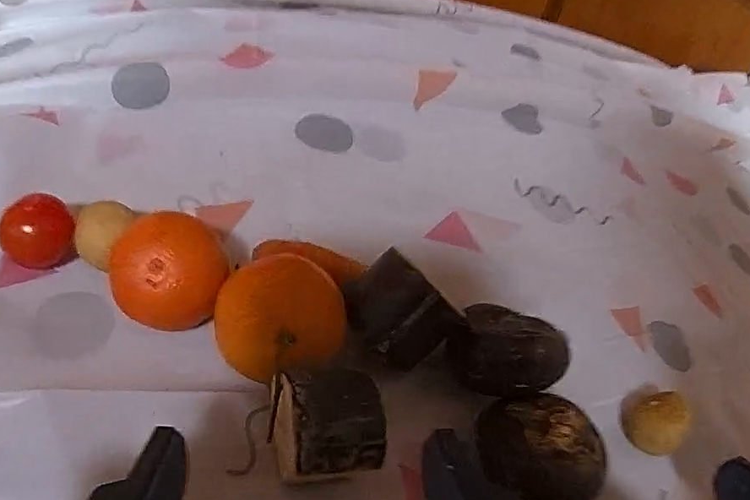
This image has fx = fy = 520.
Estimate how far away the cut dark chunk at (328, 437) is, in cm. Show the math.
True span ≈ 2.9 cm
Edge pixels: (320, 369), (333, 479)
Apparent span = √((333 − 320)² + (479 − 369)²) = 111 px
Depth = focal length × true span / apparent span = 520 × 2.9 / 111 = 13.6 cm
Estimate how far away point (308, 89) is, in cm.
26.9
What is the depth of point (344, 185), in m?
0.24
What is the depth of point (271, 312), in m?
0.14
